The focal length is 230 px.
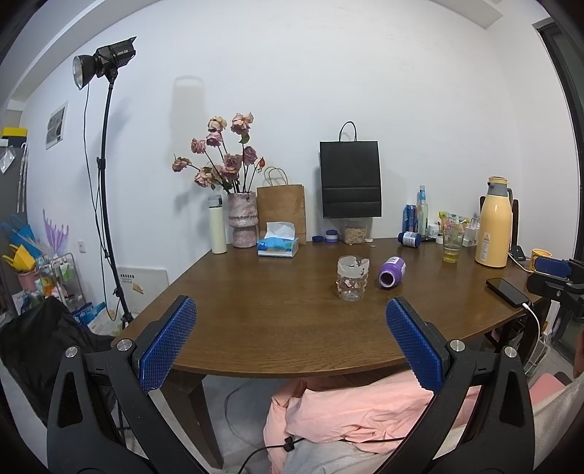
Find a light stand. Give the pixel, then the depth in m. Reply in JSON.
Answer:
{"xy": [104, 175], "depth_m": 0.692}

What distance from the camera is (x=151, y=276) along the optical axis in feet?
3.689

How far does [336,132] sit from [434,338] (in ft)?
3.458

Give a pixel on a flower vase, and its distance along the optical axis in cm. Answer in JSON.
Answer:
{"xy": [242, 223], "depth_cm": 93.9}

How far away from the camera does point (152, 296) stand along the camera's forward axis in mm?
1148

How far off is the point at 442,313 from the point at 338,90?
3.381ft

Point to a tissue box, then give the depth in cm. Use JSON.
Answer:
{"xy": [277, 245], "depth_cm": 81.7}

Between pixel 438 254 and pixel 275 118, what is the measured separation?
93.4cm

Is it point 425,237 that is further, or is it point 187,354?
point 425,237

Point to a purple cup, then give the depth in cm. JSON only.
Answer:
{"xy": [391, 272], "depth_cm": 50.1}

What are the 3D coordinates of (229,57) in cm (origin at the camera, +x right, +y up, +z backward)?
(-32.2, 92.4, -89.2)

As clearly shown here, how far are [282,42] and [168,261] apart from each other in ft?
4.406

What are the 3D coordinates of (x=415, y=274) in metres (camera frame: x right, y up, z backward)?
(0.377, -0.129, -0.597)

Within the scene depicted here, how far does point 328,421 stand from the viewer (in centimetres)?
24.3

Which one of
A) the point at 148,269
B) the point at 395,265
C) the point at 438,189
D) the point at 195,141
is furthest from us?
the point at 148,269

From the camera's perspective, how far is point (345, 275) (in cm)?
46.7

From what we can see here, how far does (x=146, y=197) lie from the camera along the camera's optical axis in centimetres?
104.2

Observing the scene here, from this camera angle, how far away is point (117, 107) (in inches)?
36.57

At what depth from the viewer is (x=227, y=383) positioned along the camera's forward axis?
952mm

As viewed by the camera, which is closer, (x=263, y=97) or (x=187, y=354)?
(x=187, y=354)

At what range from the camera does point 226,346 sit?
33.5cm

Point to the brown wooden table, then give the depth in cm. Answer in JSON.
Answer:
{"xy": [277, 321], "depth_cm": 41.7}
